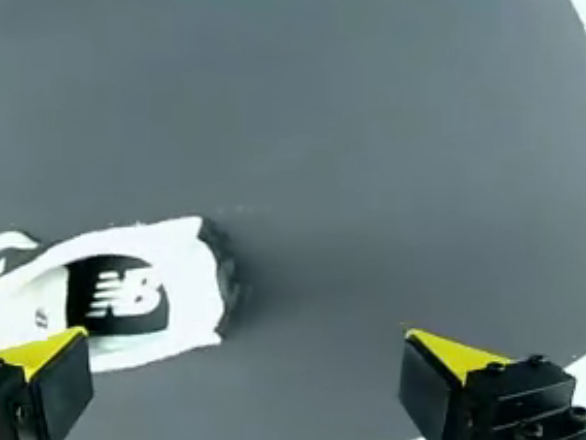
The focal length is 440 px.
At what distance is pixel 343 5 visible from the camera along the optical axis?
331mm

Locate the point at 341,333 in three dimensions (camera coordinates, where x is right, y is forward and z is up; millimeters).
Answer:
(37, 321, -86)

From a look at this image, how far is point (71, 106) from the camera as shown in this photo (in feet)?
1.017

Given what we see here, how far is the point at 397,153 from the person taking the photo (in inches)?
12.96

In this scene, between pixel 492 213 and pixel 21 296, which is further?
pixel 492 213

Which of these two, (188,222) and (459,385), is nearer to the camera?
(459,385)

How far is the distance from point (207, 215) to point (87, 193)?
0.096m

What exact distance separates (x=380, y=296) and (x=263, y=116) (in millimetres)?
162

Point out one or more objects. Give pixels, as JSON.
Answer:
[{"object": "shoe", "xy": [71, 300]}]

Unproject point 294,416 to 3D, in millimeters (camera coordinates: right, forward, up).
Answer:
(4, 316, -153)

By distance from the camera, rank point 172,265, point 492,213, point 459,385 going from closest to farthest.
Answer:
point 459,385, point 172,265, point 492,213

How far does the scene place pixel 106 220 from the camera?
1.016 feet

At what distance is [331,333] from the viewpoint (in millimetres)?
320

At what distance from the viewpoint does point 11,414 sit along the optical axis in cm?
7.0

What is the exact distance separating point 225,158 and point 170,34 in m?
0.114

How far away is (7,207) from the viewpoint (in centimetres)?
30.3

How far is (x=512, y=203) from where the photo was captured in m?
0.337

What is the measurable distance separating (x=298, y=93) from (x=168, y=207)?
0.430 feet
